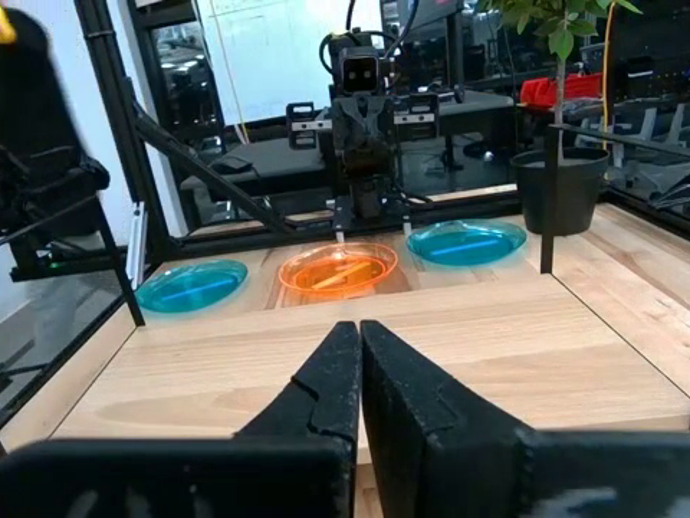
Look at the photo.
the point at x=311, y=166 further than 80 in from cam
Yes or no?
no
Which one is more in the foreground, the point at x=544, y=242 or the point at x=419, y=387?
point at x=419, y=387
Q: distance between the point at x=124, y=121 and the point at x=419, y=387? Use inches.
28.7
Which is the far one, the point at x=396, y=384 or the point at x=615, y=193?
point at x=615, y=193
